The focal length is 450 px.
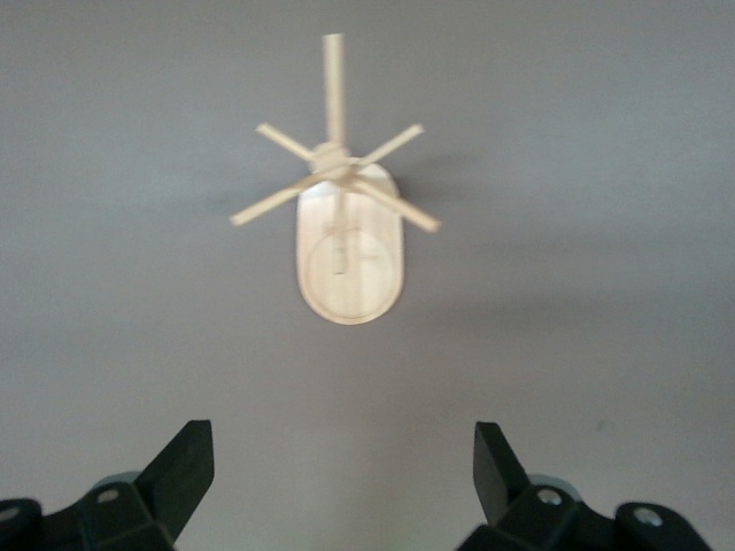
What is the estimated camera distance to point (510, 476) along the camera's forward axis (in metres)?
0.116

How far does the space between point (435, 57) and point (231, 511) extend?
2.280 ft

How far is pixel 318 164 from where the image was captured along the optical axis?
296 mm

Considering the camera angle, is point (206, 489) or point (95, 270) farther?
point (95, 270)

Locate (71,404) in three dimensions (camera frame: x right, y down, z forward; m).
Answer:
(-0.425, 0.177, 0.627)

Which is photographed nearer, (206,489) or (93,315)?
(206,489)

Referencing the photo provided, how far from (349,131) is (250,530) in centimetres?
59.5

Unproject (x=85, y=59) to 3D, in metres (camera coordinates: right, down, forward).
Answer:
(-0.357, -0.277, 0.551)

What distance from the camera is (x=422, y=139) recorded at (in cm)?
57.3

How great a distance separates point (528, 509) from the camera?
3.98 inches

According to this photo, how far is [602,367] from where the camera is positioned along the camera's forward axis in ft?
2.052

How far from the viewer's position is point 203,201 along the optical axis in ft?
1.911

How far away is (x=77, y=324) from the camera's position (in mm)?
607

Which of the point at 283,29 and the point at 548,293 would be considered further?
the point at 548,293

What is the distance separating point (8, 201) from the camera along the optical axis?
579mm

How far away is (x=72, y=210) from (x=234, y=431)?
1.215 ft

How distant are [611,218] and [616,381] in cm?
23.2

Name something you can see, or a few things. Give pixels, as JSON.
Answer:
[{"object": "rack", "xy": [345, 230]}]
